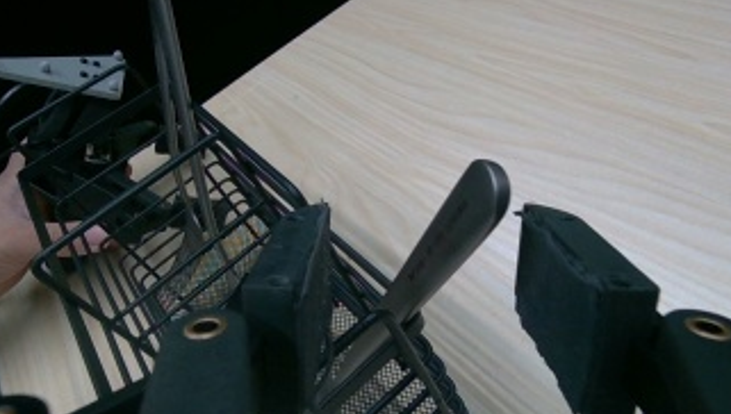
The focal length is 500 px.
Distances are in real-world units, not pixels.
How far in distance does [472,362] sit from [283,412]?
188 mm

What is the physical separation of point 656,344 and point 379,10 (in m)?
0.49

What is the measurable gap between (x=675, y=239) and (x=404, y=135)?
0.19 m

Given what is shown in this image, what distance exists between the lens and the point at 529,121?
1.118 feet

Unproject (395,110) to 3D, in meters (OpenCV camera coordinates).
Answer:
(0.024, -0.077, 0.394)

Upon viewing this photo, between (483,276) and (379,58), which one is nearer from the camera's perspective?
(483,276)

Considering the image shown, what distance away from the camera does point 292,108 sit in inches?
17.38

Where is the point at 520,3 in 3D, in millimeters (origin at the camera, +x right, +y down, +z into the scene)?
(140, -184, 440)

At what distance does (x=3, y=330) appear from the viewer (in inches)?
14.52

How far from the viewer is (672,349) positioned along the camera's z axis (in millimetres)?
62

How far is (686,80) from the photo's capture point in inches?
12.62

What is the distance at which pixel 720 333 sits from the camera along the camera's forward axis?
0.210 feet

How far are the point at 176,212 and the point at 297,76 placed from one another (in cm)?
19.8

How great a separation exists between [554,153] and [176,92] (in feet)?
0.76

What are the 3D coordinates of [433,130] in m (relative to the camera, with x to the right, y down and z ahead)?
(0.051, -0.056, 0.364)

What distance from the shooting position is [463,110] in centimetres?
36.9

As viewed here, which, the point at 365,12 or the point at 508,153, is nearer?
the point at 508,153

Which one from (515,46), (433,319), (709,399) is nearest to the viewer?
(709,399)

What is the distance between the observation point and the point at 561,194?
294 millimetres

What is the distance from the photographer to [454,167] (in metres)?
0.33

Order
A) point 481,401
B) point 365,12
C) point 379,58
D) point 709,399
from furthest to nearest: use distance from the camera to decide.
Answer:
point 365,12
point 379,58
point 481,401
point 709,399

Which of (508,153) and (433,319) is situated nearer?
(433,319)

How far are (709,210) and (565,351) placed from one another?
0.23m
